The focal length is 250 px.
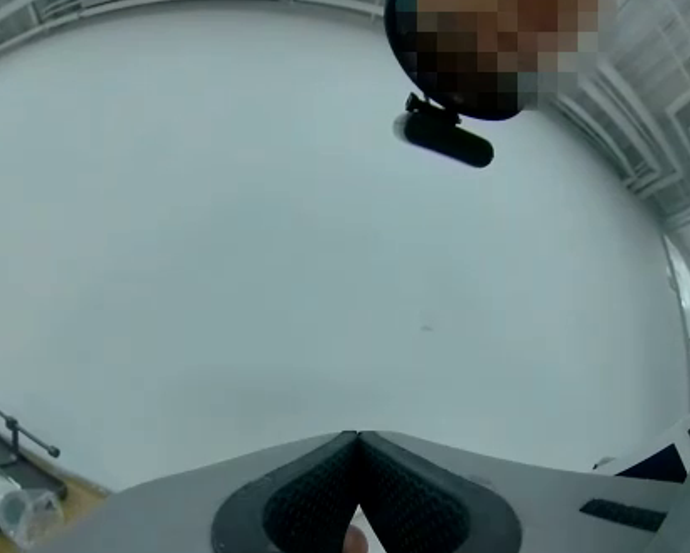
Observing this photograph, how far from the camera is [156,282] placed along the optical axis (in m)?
0.40

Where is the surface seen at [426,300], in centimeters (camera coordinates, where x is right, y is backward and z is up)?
(17.4, -52.5, -5.0)

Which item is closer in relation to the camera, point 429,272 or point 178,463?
point 178,463

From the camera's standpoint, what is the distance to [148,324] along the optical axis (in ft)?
1.22

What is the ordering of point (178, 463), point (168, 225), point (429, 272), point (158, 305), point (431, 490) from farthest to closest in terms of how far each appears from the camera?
point (429, 272) → point (168, 225) → point (158, 305) → point (178, 463) → point (431, 490)

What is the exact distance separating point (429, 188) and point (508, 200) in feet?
1.08

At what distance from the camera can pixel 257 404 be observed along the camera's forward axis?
0.37 meters

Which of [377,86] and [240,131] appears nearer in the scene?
[240,131]

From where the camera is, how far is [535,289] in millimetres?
641

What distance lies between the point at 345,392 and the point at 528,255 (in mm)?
682

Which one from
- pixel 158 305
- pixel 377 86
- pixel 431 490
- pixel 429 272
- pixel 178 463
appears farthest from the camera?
pixel 377 86

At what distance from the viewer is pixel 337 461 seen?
0.08 metres

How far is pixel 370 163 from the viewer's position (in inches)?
25.02

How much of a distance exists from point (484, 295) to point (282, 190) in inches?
21.04

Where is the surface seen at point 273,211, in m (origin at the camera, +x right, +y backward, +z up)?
(-0.146, -0.511, 0.134)

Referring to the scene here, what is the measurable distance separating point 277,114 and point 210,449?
0.78m

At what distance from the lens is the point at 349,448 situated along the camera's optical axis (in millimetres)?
88

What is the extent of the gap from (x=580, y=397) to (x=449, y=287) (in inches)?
23.43

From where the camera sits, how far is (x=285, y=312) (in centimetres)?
44.2

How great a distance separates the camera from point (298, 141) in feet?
1.99

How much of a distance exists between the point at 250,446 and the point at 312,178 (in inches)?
21.82

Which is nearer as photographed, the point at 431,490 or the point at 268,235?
the point at 431,490

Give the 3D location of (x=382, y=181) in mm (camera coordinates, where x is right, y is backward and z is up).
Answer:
(93, -620, 238)
